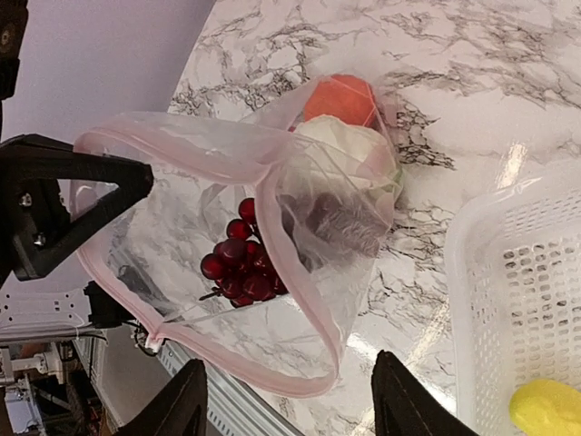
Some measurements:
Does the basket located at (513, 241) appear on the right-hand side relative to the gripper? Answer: Yep
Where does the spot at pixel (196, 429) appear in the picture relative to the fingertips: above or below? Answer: Below
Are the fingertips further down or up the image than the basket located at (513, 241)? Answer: Down
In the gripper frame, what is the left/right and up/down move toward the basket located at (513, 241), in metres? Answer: right: 0.218 / down: 0.040
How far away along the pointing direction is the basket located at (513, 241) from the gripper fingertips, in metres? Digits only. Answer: 0.143
